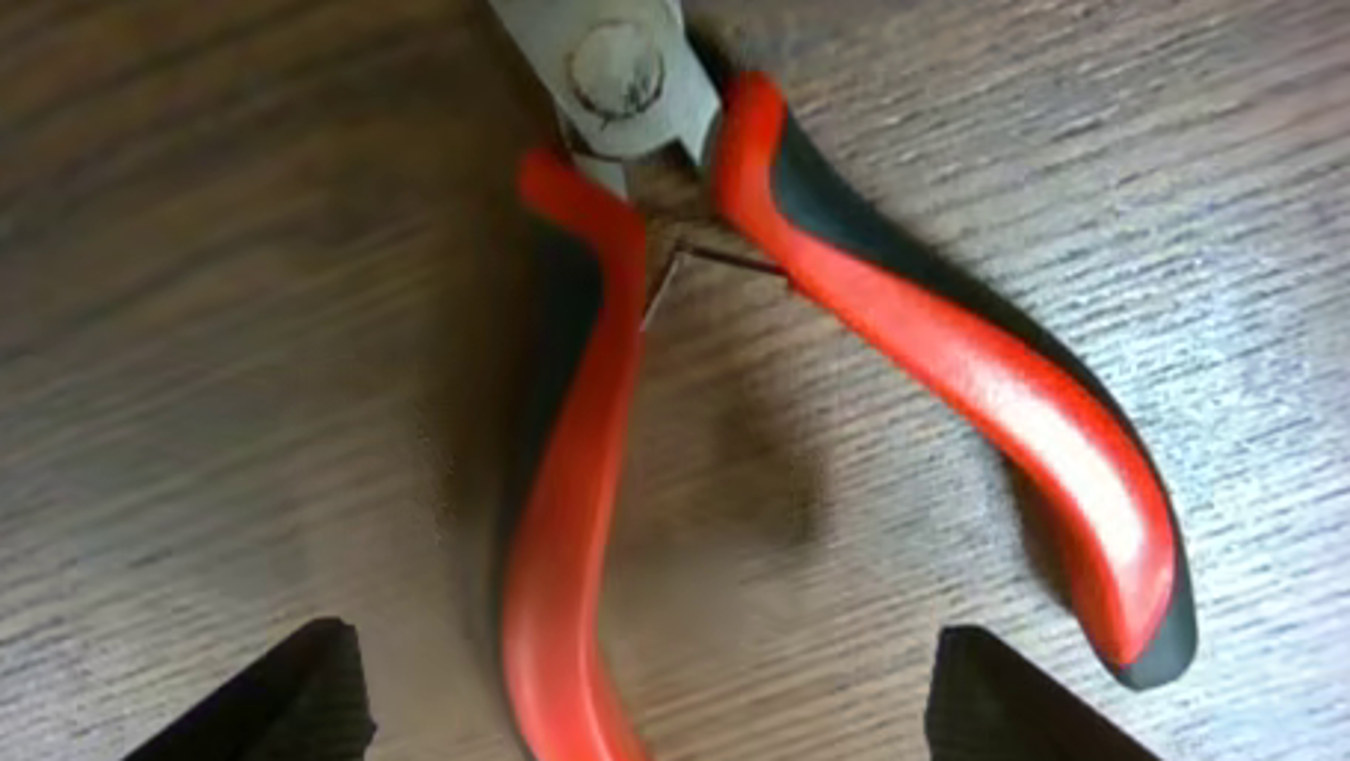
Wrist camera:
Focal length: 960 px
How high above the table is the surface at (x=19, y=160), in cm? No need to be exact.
Approx. 0 centimeters.
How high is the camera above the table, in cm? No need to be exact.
Approx. 9 centimeters.
